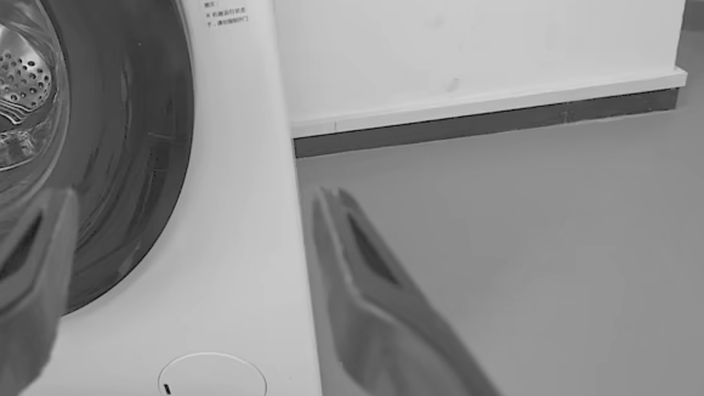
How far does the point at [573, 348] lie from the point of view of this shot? approx. 80 cm
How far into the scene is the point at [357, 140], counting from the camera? approx. 119 cm
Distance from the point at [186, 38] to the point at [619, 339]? approx. 66 cm
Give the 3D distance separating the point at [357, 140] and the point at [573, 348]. approx. 54 cm
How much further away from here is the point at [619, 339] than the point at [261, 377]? approx. 18 cm
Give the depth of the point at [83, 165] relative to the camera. approx. 44 cm
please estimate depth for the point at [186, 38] approx. 38 cm
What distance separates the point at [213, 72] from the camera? approx. 43 cm
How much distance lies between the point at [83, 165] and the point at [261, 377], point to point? approx. 31 cm
